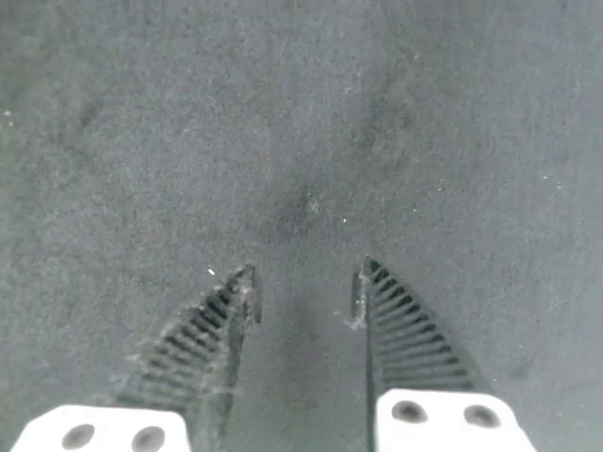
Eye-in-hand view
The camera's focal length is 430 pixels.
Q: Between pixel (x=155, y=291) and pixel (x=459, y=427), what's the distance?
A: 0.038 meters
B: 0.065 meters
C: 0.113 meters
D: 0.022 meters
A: C: 0.113 meters
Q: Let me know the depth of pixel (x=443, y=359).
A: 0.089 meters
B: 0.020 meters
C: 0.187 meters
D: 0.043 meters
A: A: 0.089 meters
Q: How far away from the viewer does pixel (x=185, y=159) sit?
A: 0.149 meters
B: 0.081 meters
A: A: 0.149 meters
